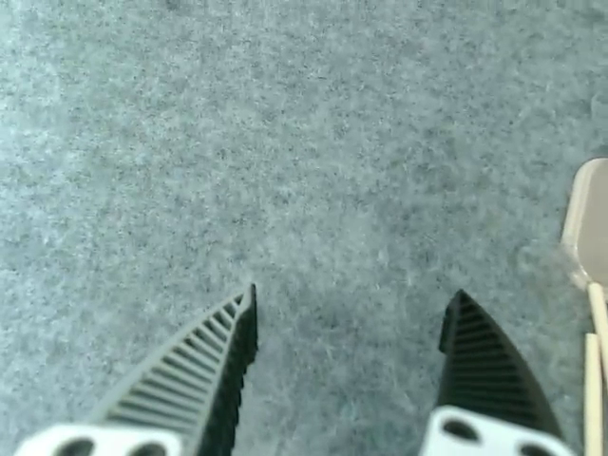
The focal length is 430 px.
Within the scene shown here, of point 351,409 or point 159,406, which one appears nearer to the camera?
point 159,406

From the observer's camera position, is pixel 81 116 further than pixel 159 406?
Yes

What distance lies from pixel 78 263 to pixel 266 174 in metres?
0.092

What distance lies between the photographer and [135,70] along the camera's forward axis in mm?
217

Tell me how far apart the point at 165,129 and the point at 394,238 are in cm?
12.2

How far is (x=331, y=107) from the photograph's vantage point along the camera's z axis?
222 mm

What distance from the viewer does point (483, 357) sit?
0.096m

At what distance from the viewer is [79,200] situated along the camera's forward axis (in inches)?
7.67

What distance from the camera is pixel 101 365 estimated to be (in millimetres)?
176

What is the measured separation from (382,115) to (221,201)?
9.5cm

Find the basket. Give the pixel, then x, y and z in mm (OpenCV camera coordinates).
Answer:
(588,223), at (143, -1, 213)

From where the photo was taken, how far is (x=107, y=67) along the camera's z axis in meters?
0.216

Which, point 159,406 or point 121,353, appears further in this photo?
point 121,353

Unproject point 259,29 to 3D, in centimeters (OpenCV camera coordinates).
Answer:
(-2.0, -10.4, 22.9)

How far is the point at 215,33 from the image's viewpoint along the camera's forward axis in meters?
0.226

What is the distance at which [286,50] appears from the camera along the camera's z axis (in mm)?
228

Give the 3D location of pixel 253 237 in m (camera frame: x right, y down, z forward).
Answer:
(-0.020, 0.005, 0.198)

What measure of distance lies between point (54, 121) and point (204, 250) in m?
0.096
